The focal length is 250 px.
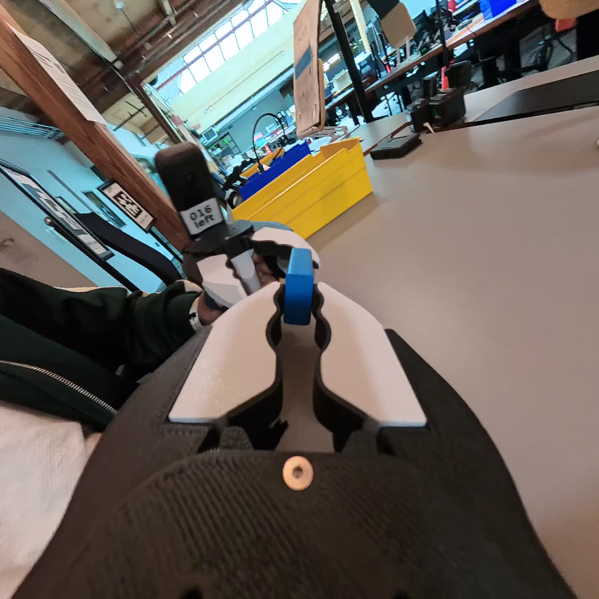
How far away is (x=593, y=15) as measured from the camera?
54.06 inches

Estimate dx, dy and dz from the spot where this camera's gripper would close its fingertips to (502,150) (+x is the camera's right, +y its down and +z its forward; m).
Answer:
(0.291, -0.206, 0.215)

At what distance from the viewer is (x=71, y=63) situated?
155.77 inches

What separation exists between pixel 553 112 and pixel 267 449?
23.25 inches

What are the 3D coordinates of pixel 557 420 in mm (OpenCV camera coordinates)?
(139, 65, 135)

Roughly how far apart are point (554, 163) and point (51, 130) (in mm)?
6438

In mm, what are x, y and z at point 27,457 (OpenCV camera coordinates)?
(-223, 129, 206)

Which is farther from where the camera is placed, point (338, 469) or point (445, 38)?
point (445, 38)

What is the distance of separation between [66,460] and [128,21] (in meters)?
6.44

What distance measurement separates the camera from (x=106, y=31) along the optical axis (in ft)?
12.86

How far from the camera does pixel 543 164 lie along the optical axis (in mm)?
291

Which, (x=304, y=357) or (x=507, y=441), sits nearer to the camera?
(x=507, y=441)

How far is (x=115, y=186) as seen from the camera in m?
1.45

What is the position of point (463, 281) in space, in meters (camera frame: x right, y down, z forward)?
(0.152, -0.017, 0.233)

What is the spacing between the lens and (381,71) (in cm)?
345.3

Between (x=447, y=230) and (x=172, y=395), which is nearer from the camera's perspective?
(x=172, y=395)

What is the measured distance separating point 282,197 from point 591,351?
423mm

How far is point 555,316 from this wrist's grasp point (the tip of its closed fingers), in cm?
17.8

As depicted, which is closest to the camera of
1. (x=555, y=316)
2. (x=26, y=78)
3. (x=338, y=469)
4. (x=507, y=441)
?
(x=338, y=469)

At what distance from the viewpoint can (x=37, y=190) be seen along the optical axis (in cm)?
68.6

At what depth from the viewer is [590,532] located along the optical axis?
0.11 metres

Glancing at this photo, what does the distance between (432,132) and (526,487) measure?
679 millimetres

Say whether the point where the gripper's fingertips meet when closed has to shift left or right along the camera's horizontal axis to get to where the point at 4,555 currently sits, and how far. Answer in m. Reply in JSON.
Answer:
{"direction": "left", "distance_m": 0.205}

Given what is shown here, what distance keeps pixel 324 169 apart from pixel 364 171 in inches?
3.36

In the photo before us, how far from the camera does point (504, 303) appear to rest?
0.648ft

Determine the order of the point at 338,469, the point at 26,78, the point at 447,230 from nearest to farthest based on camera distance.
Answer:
the point at 338,469 → the point at 447,230 → the point at 26,78

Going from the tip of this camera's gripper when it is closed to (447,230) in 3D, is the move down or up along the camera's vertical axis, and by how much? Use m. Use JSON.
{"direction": "up", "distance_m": 0.075}
